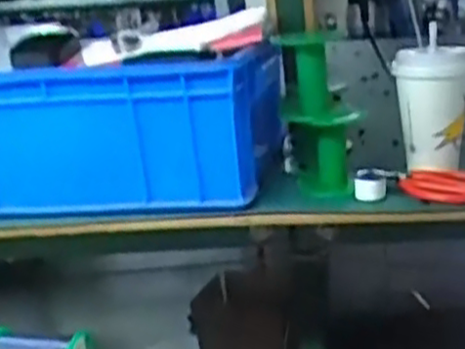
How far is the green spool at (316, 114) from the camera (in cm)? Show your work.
Opposite edges: (309, 32), (334, 196)
Real span ~ 15.5 cm
Apparent span = sqrt((334 - 309)**2 + (196 - 32)**2) = 166 px
Focal length ~ 730 px
Distance = focal length * real span / apparent span = 730 * 15.5 / 166 = 68.2 cm
